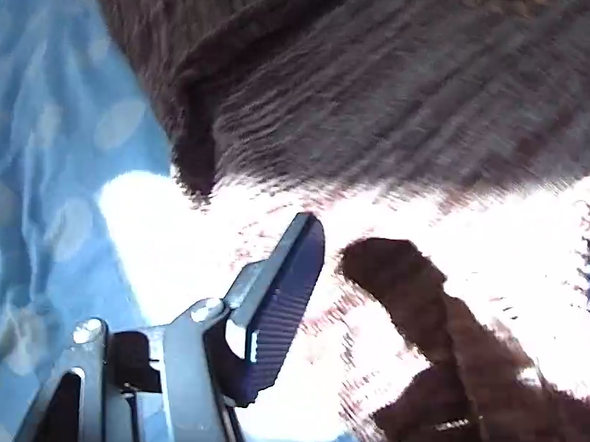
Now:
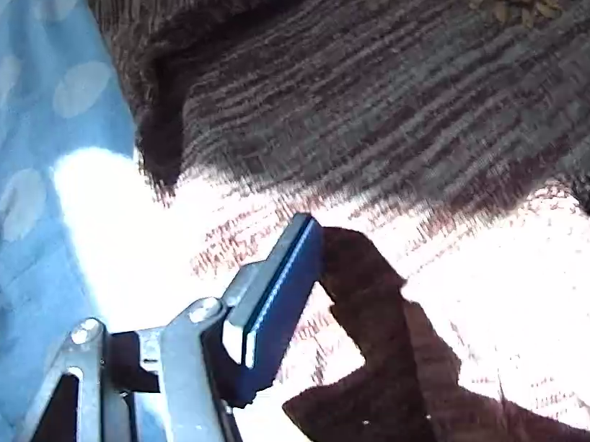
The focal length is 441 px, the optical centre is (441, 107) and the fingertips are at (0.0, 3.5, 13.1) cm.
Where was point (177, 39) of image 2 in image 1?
[202, 67]
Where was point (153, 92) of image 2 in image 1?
[184, 114]
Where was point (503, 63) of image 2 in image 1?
[504, 51]
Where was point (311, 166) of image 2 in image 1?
[332, 163]
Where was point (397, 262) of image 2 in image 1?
[420, 241]
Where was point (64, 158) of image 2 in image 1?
[108, 184]
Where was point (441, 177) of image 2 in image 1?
[452, 160]
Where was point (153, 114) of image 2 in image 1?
[187, 133]
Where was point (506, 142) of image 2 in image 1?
[512, 122]
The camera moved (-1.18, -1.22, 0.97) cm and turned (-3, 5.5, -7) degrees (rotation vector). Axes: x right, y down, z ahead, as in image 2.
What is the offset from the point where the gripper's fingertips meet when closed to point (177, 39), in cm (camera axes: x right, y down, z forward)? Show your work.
In image 1: (202, 67)
Lens distortion: noticeable, but triangulation still works here
With the camera's turn undone = (202, 67) rotated by (3, -5.5, 7) degrees = (151, 7)
Shift in y = 7 - 39 = -32 px
Pixels from centre = 7 - 107 = -100 px
Depth = (focal length · move down - pixels from centre · move ahead) / shift = (441 · (-1.22) - (-100) · 0.97) / (-32) = (-538.02 - (-97)) / (-32) = -441.02 / (-32) = 13.8 cm
Right of the camera ≈ -9.5 cm
Down from the camera ≈ -2.5 cm
From the fingertips = (right, down, depth) - fingertips = (-9.5, -2.5, 13.8) - (0.0, 3.5, 13.1) = (-9.5, -6.0, 0.7) cm
If I closed now, would that point be between the fingertips? no
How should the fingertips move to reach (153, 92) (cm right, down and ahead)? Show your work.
In image 1: (184, 114)
Lens distortion: noticeable, but triangulation still works here
With the camera's turn undone = (184, 114) rotated by (3, -5.5, 7) degrees = (126, 54)
Shift in y = 54 - 92 = -38 px
Pixels from centre = 54 - 107 = -53 px
Depth = (focal length · move down - pixels from centre · move ahead) / shift = (441 · (-1.22) - (-53) · 0.97) / (-38) = (-538.02 - (-51.41)) / (-38) = -486.61 / (-38) = 12.8 cm
Right of the camera ≈ -9.9 cm
Down from the camera ≈ -0.5 cm
From the fingertips = (right, down, depth) - fingertips = (-9.9, -0.5, 12.8) - (0.0, 3.5, 13.1) = (-9.9, -4.0, -0.3) cm
If I closed now, would that point be between the fingertips? no
